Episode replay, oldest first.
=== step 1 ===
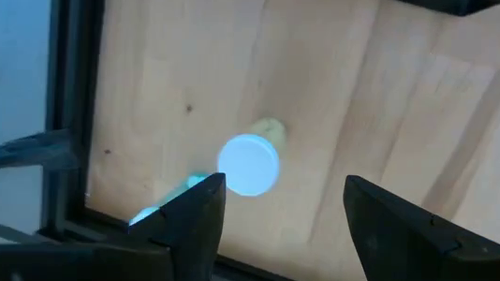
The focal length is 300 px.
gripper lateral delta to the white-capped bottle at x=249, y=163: Left: 1.4 cm
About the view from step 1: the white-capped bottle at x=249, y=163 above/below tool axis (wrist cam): Up: 0.4 cm
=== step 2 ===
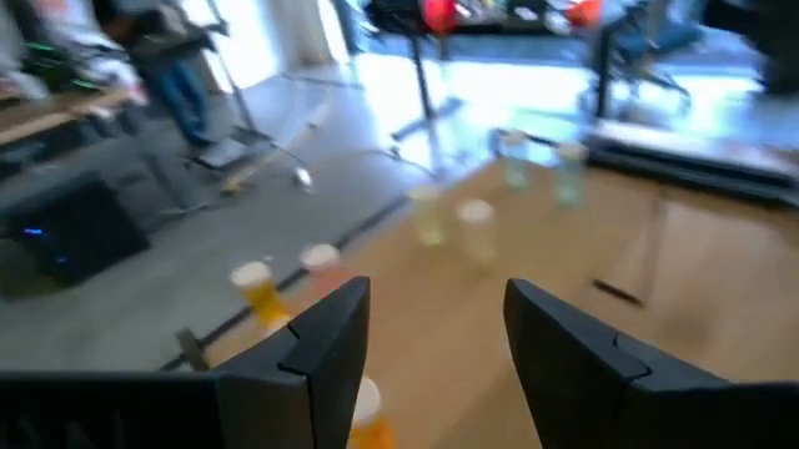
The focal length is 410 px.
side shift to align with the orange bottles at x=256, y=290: Left: 12.8 cm
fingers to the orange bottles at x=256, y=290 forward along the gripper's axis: 19.0 cm
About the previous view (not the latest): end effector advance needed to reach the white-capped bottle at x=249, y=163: 1.3 cm
